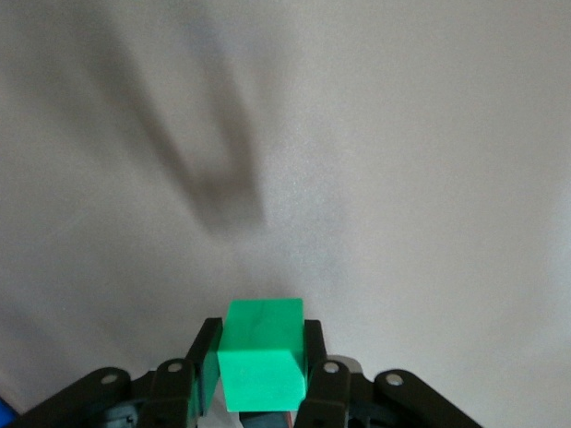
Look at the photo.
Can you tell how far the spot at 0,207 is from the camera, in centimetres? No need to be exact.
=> 20 cm
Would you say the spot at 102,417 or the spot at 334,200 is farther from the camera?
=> the spot at 334,200
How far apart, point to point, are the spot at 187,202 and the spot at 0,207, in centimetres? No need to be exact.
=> 10 cm
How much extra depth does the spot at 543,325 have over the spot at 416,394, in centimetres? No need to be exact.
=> 21 cm
